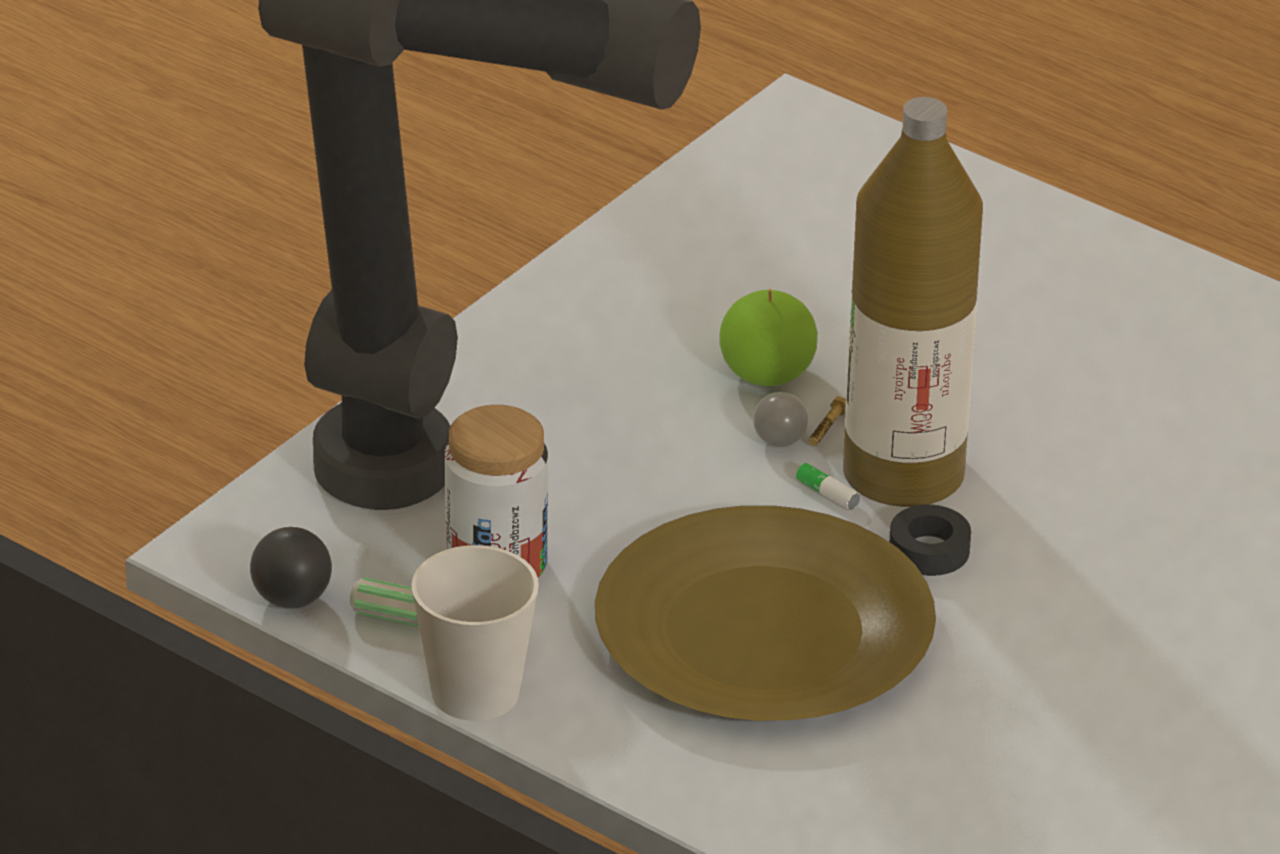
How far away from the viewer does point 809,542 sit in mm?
3668

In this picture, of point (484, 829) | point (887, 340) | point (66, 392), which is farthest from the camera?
point (66, 392)

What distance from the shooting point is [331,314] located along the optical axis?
3.659m

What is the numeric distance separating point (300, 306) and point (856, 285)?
1.507 meters

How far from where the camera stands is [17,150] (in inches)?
207.72

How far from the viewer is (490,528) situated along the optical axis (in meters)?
3.594

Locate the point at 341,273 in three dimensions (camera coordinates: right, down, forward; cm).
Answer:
(-20.6, -10.6, 359.9)

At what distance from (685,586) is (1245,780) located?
1.380 ft

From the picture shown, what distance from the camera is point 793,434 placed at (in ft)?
12.318

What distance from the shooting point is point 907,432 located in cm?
368.1

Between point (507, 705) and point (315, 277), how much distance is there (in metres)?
1.630

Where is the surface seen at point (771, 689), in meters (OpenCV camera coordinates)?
(0.090, 0.179, 3.552)

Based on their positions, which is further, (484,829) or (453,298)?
(453,298)

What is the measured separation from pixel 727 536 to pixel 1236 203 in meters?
1.682

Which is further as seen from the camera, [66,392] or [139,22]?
[139,22]

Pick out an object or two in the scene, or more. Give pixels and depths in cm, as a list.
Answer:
- bottle (912,318): 362.2 cm

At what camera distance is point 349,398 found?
12.081ft

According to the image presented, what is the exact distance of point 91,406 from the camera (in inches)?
194.31
